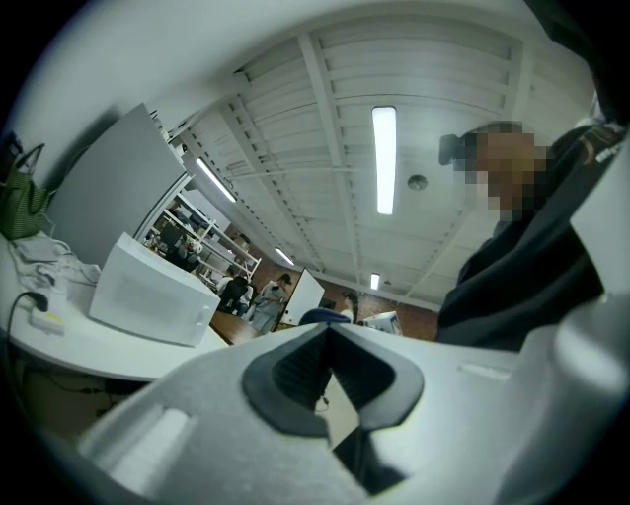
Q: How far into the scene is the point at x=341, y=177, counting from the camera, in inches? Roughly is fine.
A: Roughly 66 inches.
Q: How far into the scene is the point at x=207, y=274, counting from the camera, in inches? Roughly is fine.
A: Roughly 113 inches.
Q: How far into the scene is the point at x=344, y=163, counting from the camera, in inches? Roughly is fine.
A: Roughly 62 inches.
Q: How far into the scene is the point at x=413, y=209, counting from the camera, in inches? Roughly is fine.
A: Roughly 70 inches.
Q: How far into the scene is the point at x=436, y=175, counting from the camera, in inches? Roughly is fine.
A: Roughly 49 inches.
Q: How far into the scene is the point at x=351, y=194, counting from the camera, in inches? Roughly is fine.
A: Roughly 80 inches.
